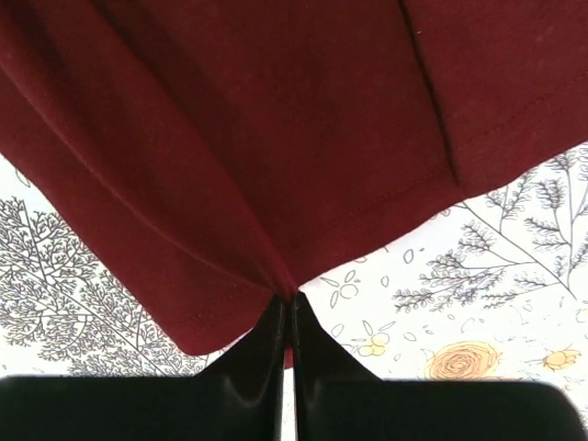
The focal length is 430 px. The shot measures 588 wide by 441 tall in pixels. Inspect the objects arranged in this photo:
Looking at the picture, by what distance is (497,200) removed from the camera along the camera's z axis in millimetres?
165

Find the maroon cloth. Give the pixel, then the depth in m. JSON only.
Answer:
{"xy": [226, 138], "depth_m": 0.136}

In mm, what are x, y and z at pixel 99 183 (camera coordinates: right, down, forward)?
(-62, -12, 137)

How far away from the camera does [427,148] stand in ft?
0.48

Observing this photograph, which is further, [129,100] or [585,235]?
[585,235]

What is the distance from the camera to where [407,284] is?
18.5 centimetres

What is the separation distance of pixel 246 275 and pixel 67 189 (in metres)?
0.07

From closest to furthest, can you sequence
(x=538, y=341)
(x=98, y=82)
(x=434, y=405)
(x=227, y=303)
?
(x=434, y=405) → (x=98, y=82) → (x=227, y=303) → (x=538, y=341)

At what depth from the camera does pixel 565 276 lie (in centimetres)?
19.0

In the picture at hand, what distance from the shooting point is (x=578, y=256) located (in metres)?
0.18

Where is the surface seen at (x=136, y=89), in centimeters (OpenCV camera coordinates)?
(-4.5, -3.8, 12.5)

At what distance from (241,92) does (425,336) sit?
0.470 feet

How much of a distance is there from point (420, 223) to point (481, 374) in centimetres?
11.4

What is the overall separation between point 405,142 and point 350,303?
3.05 inches

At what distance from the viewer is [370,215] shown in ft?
0.51

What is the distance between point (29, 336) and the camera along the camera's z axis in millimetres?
183

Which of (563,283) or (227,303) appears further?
(563,283)

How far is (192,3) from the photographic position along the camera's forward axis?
0.12 meters
